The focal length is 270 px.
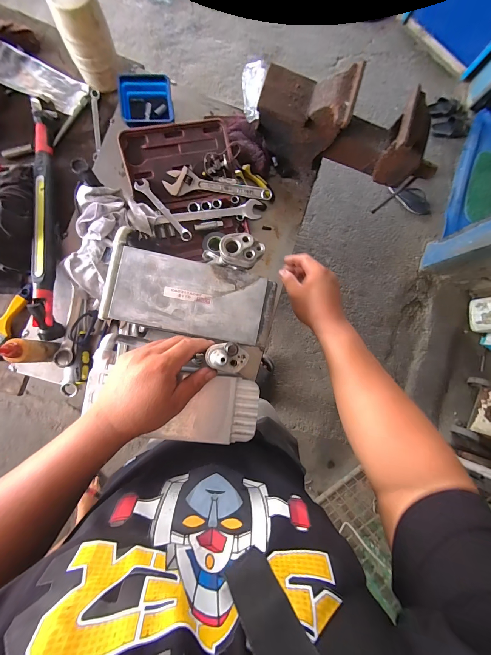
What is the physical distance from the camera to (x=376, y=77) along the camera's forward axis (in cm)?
142.5

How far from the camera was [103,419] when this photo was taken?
29.6 centimetres

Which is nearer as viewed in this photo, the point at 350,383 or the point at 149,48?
the point at 350,383

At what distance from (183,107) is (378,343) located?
1.36 meters

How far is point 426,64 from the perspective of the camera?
4.602 feet

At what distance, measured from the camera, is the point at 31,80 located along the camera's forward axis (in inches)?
24.66

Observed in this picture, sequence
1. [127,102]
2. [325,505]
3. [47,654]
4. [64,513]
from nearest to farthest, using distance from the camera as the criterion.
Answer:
1. [47,654]
2. [64,513]
3. [127,102]
4. [325,505]

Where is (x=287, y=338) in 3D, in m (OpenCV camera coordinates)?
(0.222, 0.057, 1.435)

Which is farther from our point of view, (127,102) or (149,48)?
(149,48)

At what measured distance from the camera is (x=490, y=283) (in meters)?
1.38

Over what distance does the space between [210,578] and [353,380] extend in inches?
10.90

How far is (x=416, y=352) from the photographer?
4.914 ft

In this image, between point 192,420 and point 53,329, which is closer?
point 192,420

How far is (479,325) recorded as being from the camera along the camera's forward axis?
145.2cm

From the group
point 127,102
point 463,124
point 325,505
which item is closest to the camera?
point 127,102

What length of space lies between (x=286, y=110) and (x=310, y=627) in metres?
0.71

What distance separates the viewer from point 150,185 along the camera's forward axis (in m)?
0.59

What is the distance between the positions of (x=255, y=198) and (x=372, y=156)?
0.879 feet

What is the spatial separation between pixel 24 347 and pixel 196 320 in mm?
338

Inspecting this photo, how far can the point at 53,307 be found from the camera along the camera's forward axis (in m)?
0.57

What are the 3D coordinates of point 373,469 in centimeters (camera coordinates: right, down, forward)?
(16.1, 17.9, 34.0)

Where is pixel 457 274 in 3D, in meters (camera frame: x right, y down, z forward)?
(1.058, -0.265, 1.345)

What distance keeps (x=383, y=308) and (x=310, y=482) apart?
1006mm
